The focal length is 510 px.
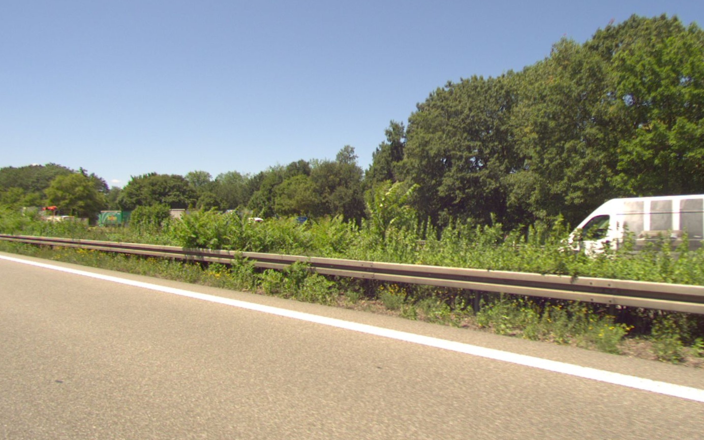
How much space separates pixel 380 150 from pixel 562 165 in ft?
114

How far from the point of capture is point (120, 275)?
13.7 metres

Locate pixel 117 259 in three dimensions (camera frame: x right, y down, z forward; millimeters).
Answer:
(-7386, 1223, 16823)

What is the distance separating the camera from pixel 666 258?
6.71 meters

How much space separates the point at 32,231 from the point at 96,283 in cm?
1570

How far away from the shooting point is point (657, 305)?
5448mm

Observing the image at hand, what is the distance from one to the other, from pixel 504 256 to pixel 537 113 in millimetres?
33960

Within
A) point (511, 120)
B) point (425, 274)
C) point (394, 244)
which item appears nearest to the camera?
point (425, 274)

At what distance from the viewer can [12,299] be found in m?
10.2

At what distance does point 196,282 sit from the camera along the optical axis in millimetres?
12099

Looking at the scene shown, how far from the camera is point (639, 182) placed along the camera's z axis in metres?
31.8

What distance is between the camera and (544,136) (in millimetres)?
37459

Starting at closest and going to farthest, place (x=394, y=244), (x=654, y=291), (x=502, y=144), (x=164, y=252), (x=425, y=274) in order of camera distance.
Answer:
(x=654, y=291)
(x=425, y=274)
(x=394, y=244)
(x=164, y=252)
(x=502, y=144)

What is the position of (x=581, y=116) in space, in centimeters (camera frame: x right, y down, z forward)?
(1875, -819, 3976)

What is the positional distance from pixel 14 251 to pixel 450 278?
2364 centimetres

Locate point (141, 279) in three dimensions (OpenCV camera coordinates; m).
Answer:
(-5.08, 1.40, 12.85)

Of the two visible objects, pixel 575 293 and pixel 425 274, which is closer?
pixel 575 293

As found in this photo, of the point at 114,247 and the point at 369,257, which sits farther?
the point at 114,247

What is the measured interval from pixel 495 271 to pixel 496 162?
41758mm

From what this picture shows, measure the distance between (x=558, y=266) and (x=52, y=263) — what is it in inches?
654

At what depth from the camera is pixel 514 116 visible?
1767 inches

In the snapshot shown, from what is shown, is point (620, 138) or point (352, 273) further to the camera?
point (620, 138)

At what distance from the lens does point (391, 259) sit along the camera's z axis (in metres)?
8.58
